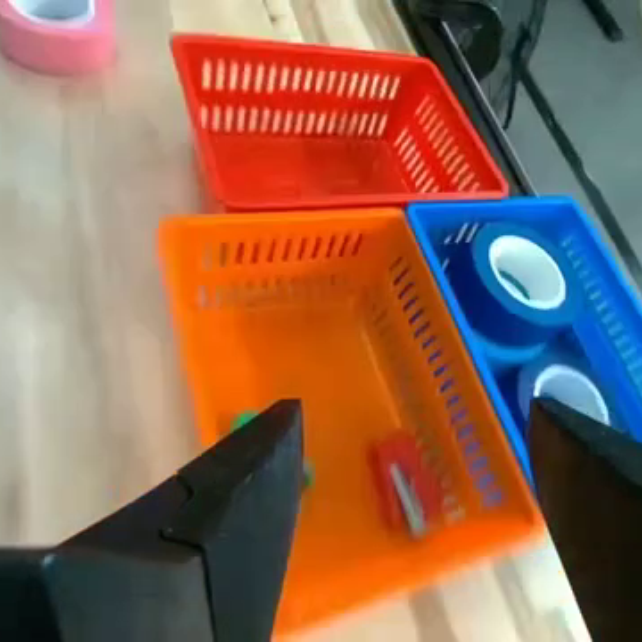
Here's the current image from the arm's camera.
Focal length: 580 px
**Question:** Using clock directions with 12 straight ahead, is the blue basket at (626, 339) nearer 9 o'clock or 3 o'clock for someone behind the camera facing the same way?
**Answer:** 3 o'clock

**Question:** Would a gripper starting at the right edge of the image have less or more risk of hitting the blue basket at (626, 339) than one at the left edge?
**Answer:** more

